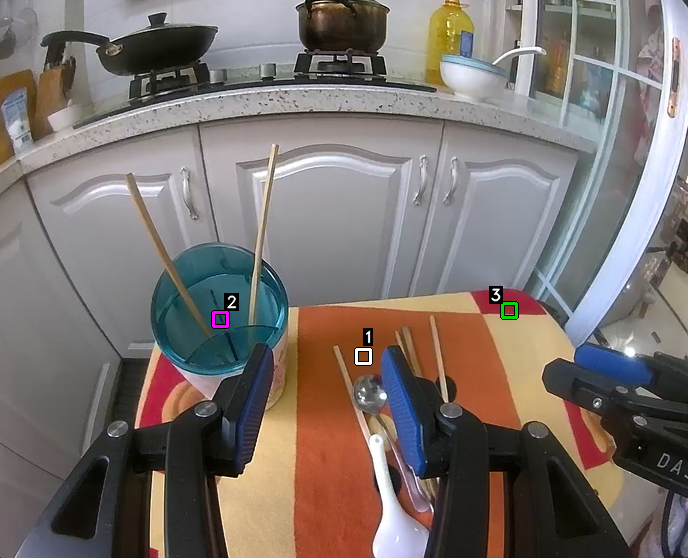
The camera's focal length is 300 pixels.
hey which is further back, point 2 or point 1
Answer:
The more distant is point 1.
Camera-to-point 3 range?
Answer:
Maybe 0.418 metres.
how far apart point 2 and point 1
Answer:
That's roughly 0.170 metres.
